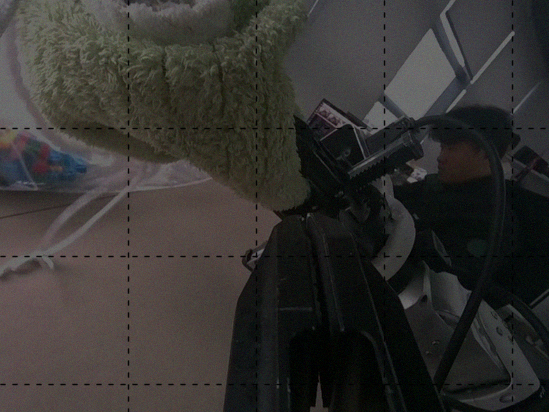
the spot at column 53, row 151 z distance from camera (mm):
281
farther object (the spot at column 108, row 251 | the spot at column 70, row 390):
spot at column 108, row 251
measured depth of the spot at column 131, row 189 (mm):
344
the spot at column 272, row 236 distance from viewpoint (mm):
81
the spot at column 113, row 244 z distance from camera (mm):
272
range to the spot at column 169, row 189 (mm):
391
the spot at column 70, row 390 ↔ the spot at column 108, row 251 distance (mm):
111
